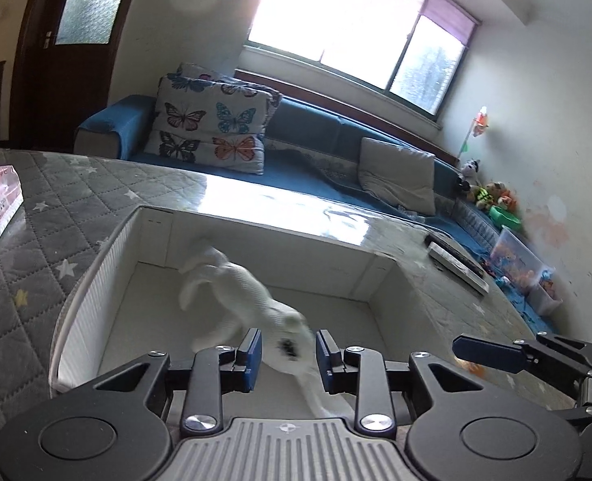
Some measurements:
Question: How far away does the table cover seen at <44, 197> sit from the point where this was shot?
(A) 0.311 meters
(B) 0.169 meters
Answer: (A)

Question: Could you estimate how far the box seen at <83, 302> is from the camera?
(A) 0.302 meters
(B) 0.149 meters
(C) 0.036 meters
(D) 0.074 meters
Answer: (B)

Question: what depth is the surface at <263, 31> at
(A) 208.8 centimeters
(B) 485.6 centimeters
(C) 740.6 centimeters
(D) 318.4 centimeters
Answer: (A)

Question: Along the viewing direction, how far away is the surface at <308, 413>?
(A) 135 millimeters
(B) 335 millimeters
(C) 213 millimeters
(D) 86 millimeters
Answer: (C)

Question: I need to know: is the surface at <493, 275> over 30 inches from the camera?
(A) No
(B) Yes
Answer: (B)

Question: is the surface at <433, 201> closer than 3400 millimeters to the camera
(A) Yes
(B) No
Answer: (A)

